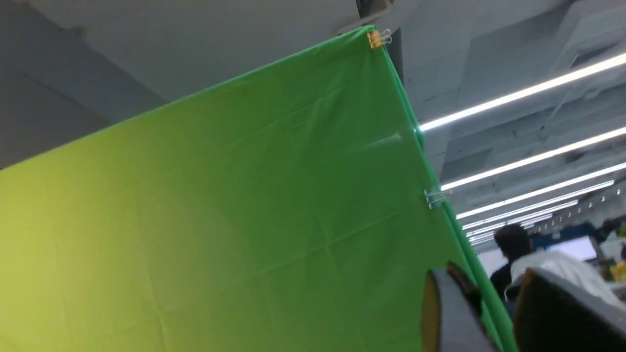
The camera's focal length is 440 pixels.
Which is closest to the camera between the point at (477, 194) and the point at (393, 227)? point at (393, 227)
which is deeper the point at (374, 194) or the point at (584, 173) point at (584, 173)
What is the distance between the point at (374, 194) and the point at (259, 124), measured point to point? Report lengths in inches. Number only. 8.7
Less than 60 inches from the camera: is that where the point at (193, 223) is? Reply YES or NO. YES
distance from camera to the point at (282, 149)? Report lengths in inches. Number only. 28.3
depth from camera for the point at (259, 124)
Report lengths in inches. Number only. 28.8
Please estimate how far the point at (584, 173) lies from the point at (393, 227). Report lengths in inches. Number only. 204.6
